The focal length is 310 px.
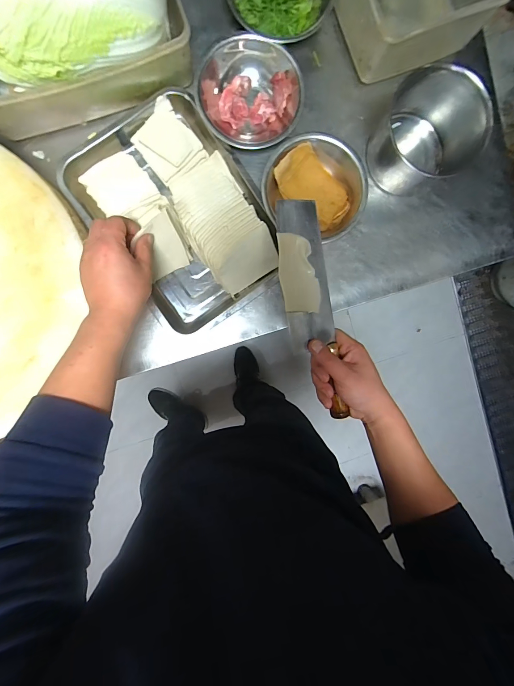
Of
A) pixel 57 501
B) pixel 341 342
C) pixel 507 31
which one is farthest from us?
pixel 507 31

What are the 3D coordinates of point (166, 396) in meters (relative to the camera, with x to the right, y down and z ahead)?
(-0.386, 0.229, 1.347)

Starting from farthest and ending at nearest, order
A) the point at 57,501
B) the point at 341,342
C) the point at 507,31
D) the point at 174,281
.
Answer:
1. the point at 507,31
2. the point at 174,281
3. the point at 341,342
4. the point at 57,501

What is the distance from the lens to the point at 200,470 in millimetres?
415

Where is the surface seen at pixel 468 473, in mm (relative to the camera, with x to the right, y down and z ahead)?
(1065, 658, 1580)

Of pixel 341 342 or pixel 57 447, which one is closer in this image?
pixel 57 447

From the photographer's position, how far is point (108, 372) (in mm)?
367

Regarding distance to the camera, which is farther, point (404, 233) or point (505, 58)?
point (505, 58)

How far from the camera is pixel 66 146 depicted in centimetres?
52.9

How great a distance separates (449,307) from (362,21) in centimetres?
118.5

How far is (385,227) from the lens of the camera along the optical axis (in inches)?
22.95

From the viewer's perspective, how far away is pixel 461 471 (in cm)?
158.2

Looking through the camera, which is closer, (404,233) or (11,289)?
(11,289)

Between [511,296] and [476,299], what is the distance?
5.16 inches

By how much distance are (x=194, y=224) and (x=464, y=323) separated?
1.44 meters

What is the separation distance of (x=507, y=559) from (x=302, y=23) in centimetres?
238.9

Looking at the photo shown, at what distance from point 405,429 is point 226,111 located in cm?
56.8

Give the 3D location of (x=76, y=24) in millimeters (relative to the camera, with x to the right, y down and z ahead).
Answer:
(-210, -371, 366)

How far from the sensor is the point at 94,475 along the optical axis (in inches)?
13.16

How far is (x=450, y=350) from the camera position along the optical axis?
145.2cm

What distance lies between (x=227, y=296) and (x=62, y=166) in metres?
0.32

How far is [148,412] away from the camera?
52.04 inches

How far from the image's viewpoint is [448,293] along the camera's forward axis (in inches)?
54.31
